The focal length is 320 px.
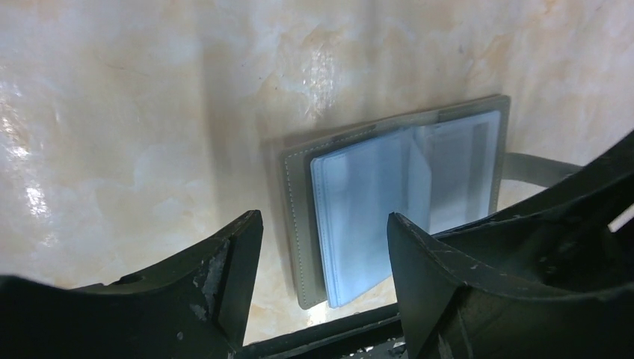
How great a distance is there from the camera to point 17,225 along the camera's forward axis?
131 mm

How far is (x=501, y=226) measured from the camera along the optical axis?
159 millimetres

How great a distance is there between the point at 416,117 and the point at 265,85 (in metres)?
0.090

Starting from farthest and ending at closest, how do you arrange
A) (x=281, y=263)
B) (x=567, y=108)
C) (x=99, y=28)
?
(x=567, y=108) > (x=281, y=263) > (x=99, y=28)

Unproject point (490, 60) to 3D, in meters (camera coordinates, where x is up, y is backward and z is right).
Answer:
(0.072, -0.195, 0.103)

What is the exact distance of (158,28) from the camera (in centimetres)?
12.6

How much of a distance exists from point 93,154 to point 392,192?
0.148 metres

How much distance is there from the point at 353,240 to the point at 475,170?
9.8 cm

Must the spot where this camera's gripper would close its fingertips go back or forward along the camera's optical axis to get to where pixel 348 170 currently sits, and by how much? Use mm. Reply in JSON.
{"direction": "forward", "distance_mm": 20}

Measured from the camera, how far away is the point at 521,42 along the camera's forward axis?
19.9 cm

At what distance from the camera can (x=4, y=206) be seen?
12.7 centimetres

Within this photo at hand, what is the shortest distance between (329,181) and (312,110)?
3.7 cm

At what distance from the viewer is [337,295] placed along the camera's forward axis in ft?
0.641

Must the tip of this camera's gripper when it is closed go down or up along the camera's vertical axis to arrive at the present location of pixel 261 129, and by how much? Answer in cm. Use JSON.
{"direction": "up", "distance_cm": 4.4}

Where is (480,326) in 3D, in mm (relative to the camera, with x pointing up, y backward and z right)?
(-27, -60, 29)

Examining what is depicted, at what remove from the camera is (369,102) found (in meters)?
0.174

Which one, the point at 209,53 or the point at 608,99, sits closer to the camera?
the point at 209,53

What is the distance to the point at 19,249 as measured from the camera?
13.5 centimetres

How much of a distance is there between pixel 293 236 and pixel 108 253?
89mm

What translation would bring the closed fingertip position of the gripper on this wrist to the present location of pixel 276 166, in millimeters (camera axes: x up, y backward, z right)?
(26, -17, -24)

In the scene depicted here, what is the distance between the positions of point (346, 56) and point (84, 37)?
0.356 ft

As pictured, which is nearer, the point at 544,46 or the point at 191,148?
the point at 191,148

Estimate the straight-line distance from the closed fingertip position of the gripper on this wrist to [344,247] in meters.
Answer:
0.043

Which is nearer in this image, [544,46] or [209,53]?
[209,53]

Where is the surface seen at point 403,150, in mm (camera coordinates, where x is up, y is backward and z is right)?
(16, -184, 46)

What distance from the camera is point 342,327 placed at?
237 mm

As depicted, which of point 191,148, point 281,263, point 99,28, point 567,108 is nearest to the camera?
point 99,28
